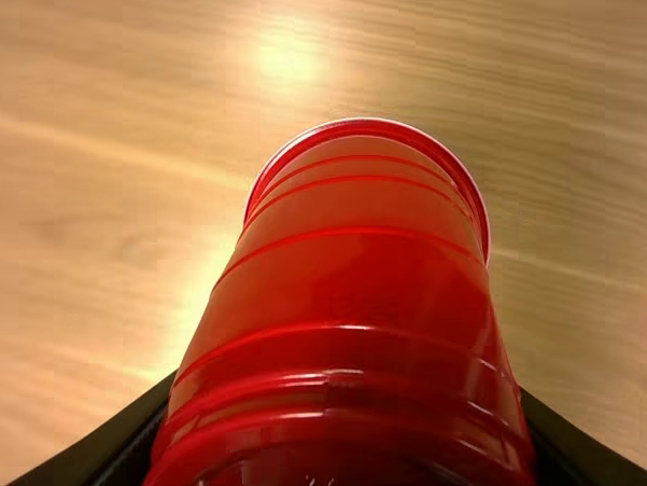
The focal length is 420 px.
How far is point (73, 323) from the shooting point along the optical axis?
32.8 centimetres

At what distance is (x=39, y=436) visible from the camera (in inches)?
13.16

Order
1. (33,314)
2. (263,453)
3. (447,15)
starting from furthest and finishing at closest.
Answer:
(33,314) > (447,15) > (263,453)

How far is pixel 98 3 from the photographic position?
313 mm

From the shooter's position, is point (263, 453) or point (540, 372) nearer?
point (263, 453)

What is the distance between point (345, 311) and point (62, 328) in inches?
13.43

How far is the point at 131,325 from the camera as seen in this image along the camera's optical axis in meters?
0.326

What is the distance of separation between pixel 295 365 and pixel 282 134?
0.276m

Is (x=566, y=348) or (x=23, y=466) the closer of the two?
(x=566, y=348)

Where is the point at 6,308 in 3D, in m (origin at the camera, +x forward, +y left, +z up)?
(0.329, 0.246, -0.051)

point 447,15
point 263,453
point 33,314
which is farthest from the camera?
point 33,314

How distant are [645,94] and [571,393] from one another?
231 mm

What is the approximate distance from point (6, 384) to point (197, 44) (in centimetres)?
30.1

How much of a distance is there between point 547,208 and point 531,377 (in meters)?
0.129

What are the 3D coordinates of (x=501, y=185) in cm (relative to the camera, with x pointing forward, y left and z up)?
(31.0, -13.2, 4.2)

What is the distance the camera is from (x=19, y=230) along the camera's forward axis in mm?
326

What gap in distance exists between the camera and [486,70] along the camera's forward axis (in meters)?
0.305

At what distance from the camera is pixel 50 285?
327 millimetres

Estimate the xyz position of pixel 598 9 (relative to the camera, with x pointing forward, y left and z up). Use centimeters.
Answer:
(30.0, -20.1, 17.1)

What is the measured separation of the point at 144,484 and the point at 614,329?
352 mm

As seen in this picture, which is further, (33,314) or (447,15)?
(33,314)

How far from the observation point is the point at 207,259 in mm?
321

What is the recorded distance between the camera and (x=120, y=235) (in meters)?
0.323
